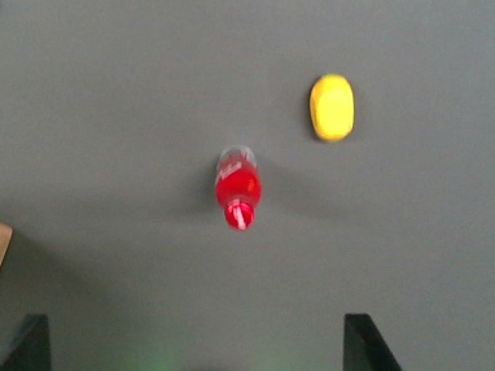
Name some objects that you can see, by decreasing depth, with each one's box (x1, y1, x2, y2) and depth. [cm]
- yellow oval object: [310, 74, 355, 141], 60.0 cm
- red bottle: [215, 147, 262, 231], 52.5 cm

